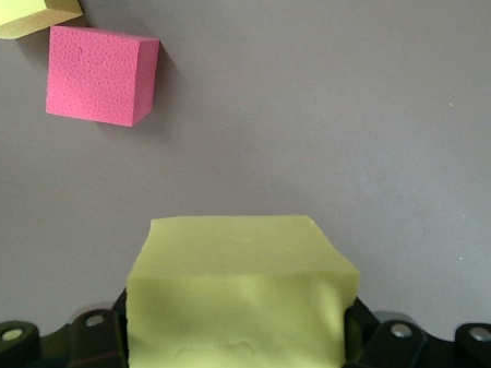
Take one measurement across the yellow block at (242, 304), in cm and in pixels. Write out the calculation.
Physical size ≈ 6.2 cm
Opposite edges: (127, 304), (350, 304)
Size in pixels = 350 - 127 = 223 px
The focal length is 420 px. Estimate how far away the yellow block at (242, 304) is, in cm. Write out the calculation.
Depth = focal length × physical size / size in pixels = 420 × 6.2 / 223 = 11.7 cm
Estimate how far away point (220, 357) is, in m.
0.113
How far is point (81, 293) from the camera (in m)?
0.393
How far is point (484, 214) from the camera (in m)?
0.392
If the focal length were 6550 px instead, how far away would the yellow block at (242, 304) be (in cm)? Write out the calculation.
Depth = focal length × physical size / size in pixels = 6550 × 6.2 / 223 = 182.1 cm
